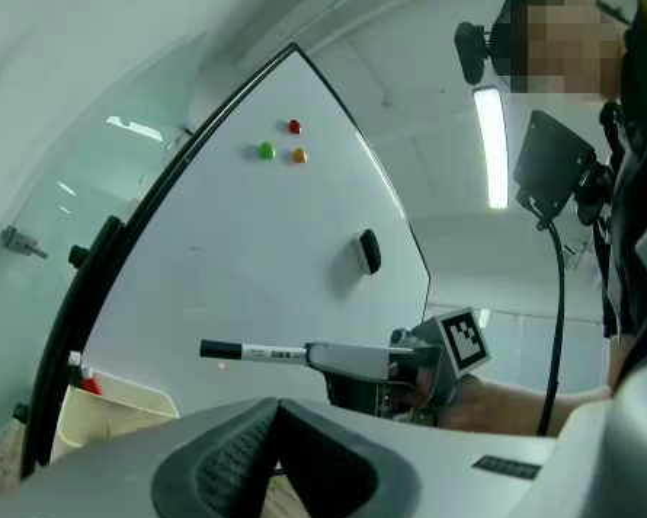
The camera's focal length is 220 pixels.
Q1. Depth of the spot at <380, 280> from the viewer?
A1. Its depth is about 67.3 centimeters.

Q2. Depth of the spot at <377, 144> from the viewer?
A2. Its depth is about 276.4 centimeters.

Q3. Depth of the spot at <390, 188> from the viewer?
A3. Its depth is about 76.5 centimeters.

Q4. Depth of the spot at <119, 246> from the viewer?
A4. Its depth is about 17.5 centimeters.

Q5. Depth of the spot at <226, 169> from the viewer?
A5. Its depth is about 29.1 centimeters.

